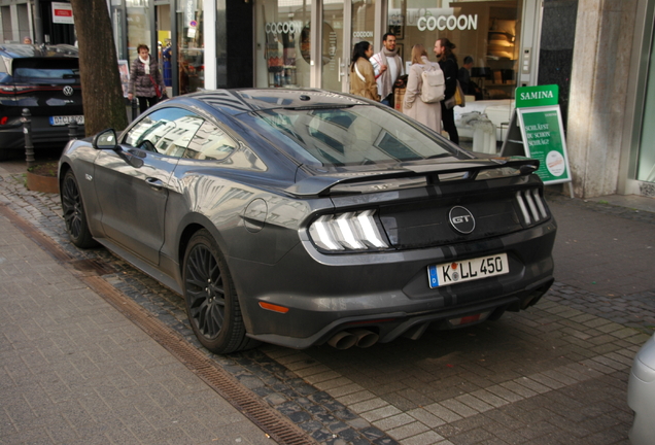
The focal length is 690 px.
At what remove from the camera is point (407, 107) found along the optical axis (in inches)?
407

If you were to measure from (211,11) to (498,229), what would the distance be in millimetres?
13743

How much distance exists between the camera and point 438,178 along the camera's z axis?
374 cm

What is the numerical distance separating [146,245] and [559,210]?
5.42 m

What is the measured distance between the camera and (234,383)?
3.99 metres

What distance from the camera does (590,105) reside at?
8859 millimetres

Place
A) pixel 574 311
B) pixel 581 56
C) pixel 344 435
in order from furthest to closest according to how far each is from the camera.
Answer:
1. pixel 581 56
2. pixel 574 311
3. pixel 344 435

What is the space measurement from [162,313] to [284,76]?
39.1 feet

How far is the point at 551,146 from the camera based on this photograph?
923 cm

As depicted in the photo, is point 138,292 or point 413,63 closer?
point 138,292

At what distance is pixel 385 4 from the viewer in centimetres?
1333

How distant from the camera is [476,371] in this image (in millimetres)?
4148

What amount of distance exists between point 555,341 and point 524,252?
0.91 metres

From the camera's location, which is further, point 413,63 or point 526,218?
point 413,63

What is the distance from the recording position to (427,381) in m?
4.02

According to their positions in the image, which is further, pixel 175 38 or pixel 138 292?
pixel 175 38

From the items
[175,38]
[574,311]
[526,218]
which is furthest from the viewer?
[175,38]

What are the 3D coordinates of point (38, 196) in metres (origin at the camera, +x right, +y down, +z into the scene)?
(-3.98, -0.36, 9.57)

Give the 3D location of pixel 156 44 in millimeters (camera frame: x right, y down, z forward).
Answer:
(-4872, -5048, 19719)

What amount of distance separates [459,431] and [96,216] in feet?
13.0

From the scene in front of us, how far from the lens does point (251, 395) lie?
3.85 metres

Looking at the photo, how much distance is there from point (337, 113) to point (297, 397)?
1.97m

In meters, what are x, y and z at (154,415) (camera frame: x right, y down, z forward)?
(-0.89, 1.00, 3.60)
